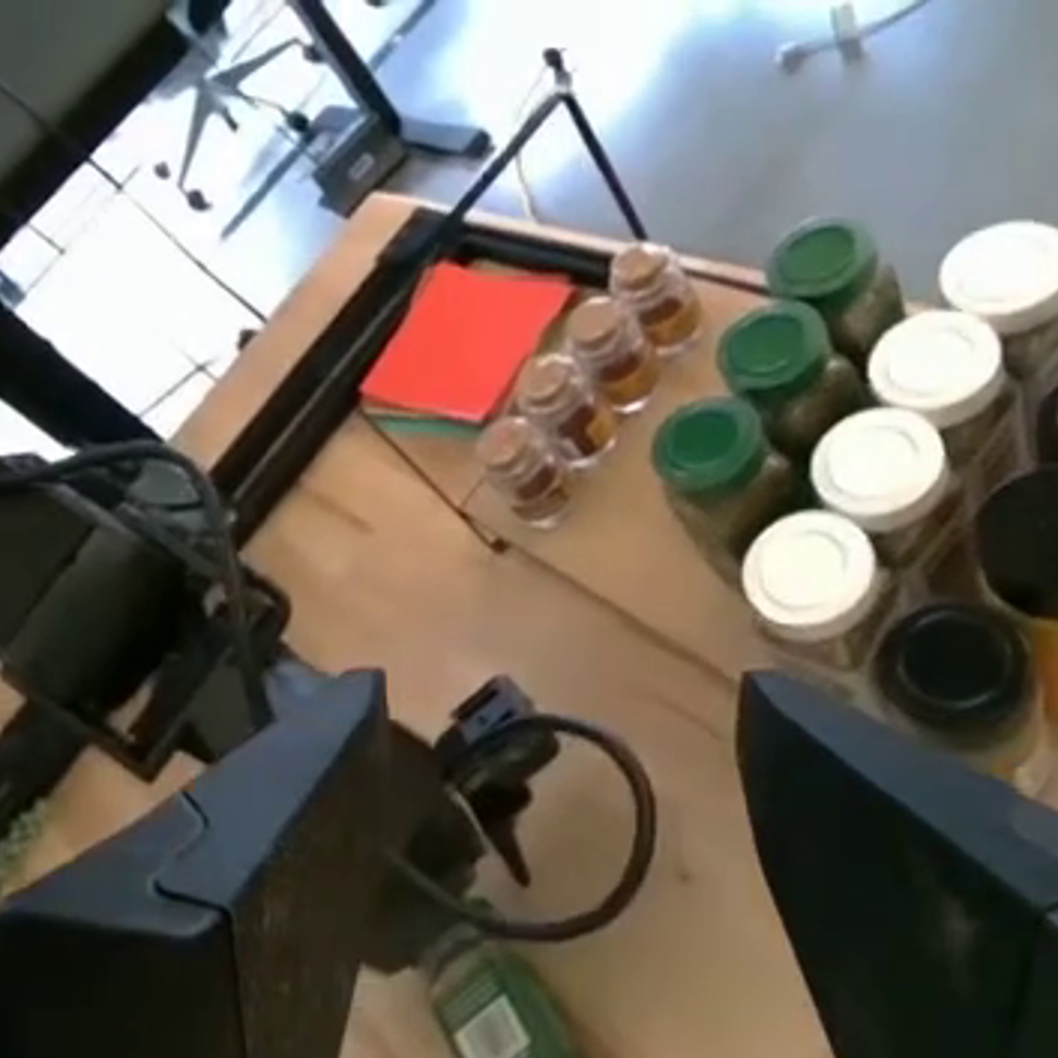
Along the viewing direction, how far away is the green lid near (708, 445)? Answer: ~38.3 centimeters
Along the viewing direction, how far away is the taller green-lidded jar near (780, 370)? Answer: ~38.2 centimeters
Before I pick it up, is the green lid near (708, 445) wider than 2 centimeters? Answer: yes
